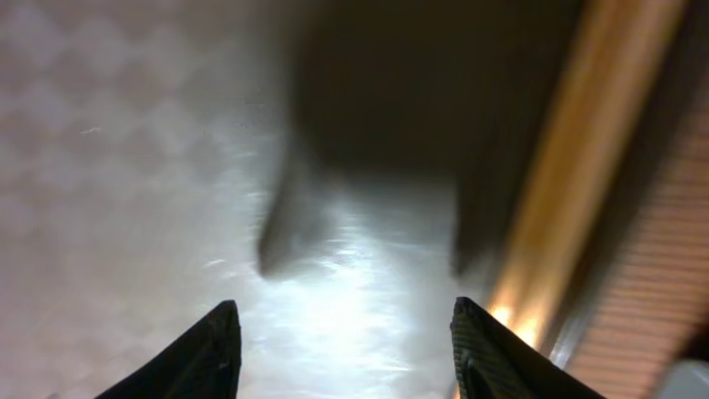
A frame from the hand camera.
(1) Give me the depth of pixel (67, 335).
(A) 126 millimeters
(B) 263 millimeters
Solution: A
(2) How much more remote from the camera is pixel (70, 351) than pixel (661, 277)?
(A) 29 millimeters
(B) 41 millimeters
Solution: A
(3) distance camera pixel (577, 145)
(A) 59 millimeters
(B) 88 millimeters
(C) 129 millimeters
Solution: B
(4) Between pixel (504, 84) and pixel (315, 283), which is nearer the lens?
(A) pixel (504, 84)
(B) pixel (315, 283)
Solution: A
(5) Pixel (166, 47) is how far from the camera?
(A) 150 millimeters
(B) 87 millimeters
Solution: B
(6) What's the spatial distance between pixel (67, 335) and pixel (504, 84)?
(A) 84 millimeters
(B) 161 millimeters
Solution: B
